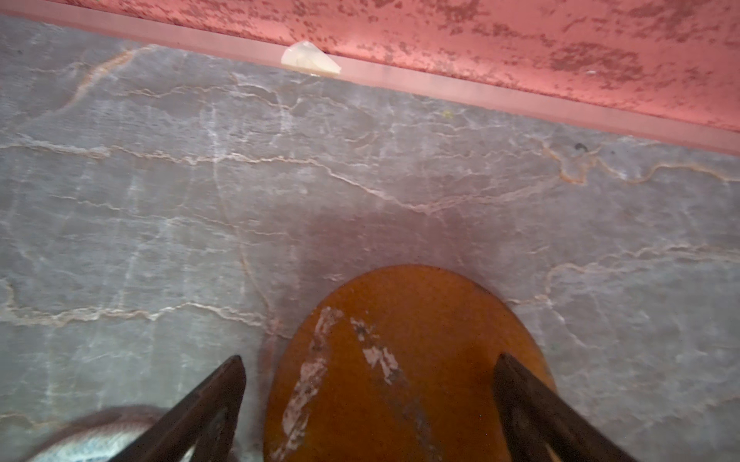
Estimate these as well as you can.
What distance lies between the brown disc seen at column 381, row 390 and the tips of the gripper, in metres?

0.012 metres.

